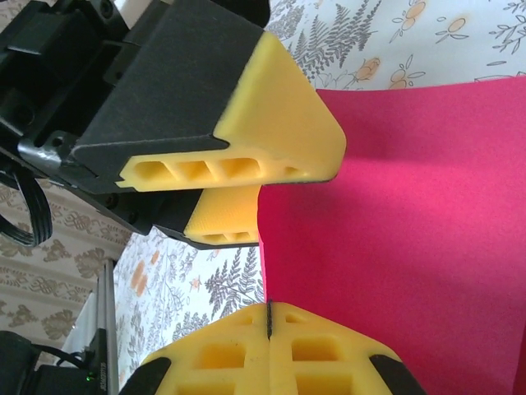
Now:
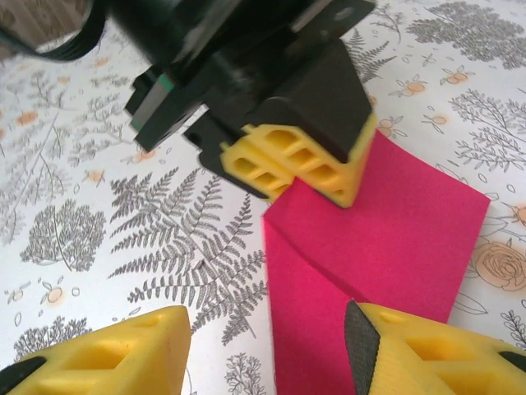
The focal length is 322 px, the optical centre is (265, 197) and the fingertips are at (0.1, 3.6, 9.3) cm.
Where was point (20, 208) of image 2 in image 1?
[164, 333]
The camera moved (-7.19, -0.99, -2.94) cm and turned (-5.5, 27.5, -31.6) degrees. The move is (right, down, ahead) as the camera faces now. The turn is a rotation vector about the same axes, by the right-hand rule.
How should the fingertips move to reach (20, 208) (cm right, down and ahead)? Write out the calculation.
Same point in image 1: (164, 333)
Lens distortion: small
Corrected for the turn = (164, 333) rotated by (5.5, -27.5, 31.6) degrees = (-121, 194)
Shift in x = -121 - 20 = -141 px
Pixels from centre = -121 - 265 = -386 px
Depth = (focal length × move right - pixels from centre × move ahead) / shift = (322 × (-7.19) - (-386) × (-2.94)) / (-141) = (-2315.18 - 1134.84) / (-141) = -3450.02 / (-141) = 24.5 cm
Right of the camera ≈ -18.9 cm
Down from the camera ≈ 0.9 cm
Offset = (right, down, depth) - fingertips = (-18.9, 0.9, 24.5) - (0.1, 3.6, 9.3) = (-19.0, -2.7, 15.2) cm
Between the fingers? no
